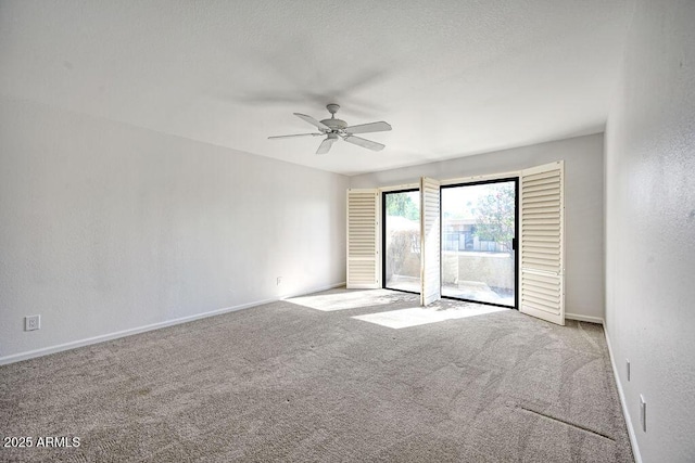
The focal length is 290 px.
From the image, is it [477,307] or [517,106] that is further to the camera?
[477,307]

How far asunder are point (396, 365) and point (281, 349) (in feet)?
3.93

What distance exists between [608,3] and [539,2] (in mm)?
396

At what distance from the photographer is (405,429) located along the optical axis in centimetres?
182

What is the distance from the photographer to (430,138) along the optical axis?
13.0ft

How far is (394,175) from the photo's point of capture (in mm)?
5934

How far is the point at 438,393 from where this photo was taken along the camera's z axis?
7.27 feet

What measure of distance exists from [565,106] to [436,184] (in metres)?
2.25

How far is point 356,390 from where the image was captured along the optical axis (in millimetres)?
2264

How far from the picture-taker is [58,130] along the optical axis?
9.86 feet

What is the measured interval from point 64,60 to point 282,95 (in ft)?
5.22

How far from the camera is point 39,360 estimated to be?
279cm

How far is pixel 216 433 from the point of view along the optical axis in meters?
1.80

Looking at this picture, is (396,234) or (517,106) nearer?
(517,106)

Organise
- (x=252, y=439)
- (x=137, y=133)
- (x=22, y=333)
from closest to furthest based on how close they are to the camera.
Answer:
(x=252, y=439)
(x=22, y=333)
(x=137, y=133)

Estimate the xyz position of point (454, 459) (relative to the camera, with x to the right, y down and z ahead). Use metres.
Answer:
(0.58, 1.23, 1.58)

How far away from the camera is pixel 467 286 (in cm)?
501

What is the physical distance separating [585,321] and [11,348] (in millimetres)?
6380

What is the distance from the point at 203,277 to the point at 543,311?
4652mm

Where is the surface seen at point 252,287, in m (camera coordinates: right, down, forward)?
(-1.53, 0.91, 4.73)

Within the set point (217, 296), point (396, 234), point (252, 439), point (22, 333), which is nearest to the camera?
point (252, 439)

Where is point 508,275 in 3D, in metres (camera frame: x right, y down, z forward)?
(2.49, 0.69, 4.54)
